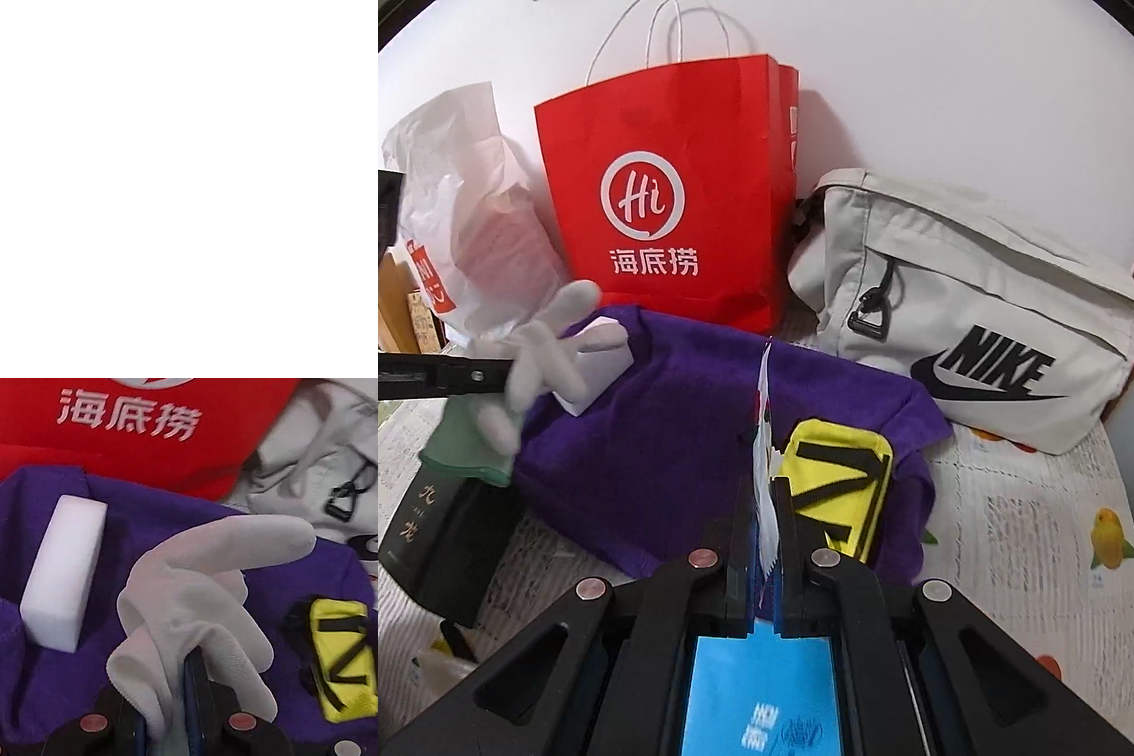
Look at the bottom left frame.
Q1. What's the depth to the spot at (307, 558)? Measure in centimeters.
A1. approximately 31.9 centimeters

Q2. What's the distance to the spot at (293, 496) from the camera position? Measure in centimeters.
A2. approximately 31.1 centimeters

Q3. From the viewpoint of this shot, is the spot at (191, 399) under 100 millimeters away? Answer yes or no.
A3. no

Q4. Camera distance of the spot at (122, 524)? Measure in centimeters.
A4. approximately 26.0 centimeters

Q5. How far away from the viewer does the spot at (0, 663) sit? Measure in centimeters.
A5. approximately 15.4 centimeters

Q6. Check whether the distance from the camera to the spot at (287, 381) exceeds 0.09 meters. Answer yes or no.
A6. yes

